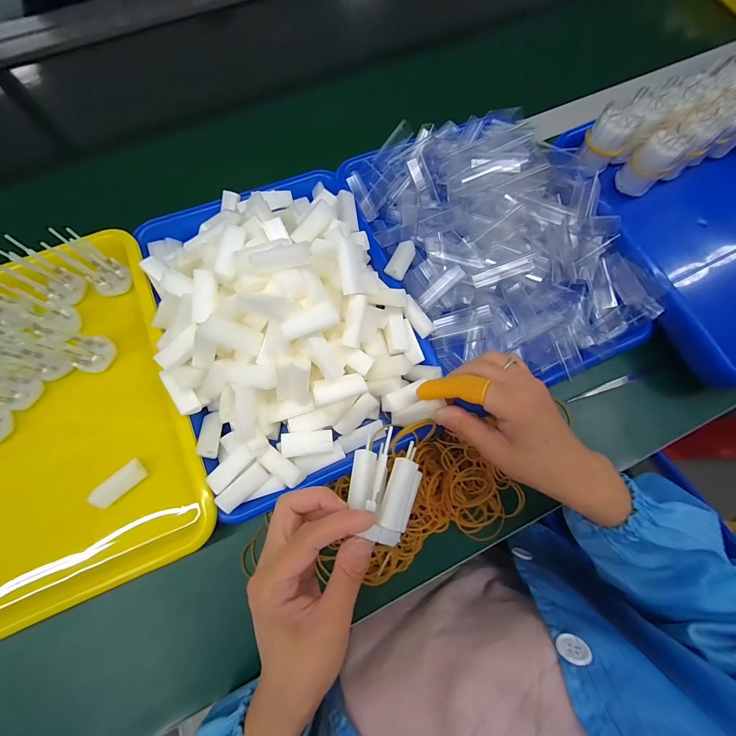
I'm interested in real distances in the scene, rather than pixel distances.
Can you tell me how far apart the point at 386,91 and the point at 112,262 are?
66.42 inches

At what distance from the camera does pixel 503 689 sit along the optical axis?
205 mm

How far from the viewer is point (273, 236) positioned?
294mm

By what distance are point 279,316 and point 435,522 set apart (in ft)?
0.74

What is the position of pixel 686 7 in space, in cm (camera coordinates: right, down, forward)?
(59.3, -67.1, 60.8)

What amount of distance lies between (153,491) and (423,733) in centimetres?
42.7

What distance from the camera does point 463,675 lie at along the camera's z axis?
216 mm

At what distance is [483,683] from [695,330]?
366mm

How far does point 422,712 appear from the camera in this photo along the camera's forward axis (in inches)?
7.95

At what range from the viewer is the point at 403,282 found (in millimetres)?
354

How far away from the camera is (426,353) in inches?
12.88

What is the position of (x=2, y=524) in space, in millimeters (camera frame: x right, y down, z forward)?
(-368, 158, 329)

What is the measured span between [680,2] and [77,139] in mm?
1564

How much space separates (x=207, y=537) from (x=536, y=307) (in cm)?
37.9

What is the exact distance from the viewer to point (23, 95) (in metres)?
0.87

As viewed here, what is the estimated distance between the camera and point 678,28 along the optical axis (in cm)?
63.5

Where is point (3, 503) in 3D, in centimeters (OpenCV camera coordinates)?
(-36.7, 13.7, 33.0)

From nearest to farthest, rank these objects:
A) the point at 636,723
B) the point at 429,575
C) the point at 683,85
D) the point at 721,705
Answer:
1. the point at 636,723
2. the point at 721,705
3. the point at 429,575
4. the point at 683,85

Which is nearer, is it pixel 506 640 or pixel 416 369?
pixel 506 640

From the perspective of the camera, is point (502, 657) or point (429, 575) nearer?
point (502, 657)

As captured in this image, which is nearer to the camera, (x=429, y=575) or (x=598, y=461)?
(x=598, y=461)

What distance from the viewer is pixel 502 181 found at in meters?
0.34

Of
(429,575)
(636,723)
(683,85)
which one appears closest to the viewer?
(636,723)
